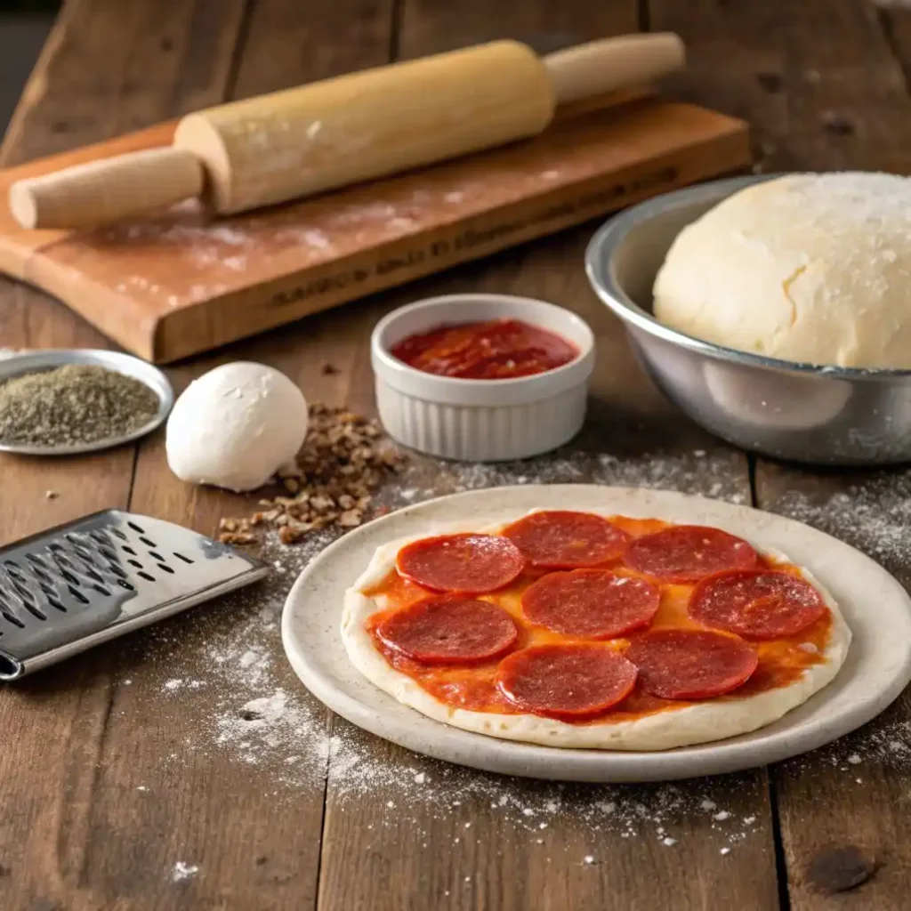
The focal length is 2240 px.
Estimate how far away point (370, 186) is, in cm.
123.0
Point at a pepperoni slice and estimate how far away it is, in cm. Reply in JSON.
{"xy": [756, 604], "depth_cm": 87.2}
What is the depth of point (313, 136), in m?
1.190
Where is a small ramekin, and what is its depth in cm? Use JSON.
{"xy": [481, 400], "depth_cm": 100.3}
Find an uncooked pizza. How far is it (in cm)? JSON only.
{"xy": [593, 631], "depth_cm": 85.7}
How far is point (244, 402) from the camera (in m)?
0.975
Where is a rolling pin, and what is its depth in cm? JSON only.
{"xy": [346, 128], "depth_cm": 120.0}
